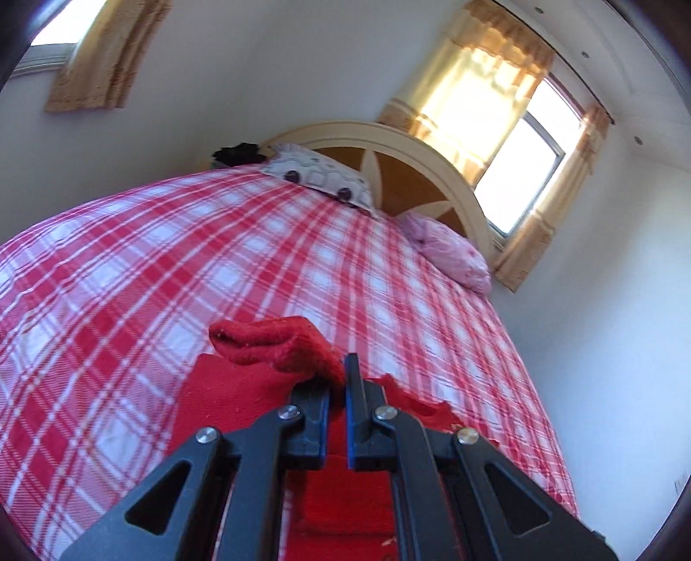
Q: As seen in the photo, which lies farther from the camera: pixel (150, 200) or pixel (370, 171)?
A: pixel (370, 171)
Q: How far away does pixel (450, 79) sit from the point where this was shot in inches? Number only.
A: 45.4
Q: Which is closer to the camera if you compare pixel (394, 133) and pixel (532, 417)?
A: pixel (532, 417)
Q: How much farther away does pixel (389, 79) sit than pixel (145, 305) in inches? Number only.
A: 38.6
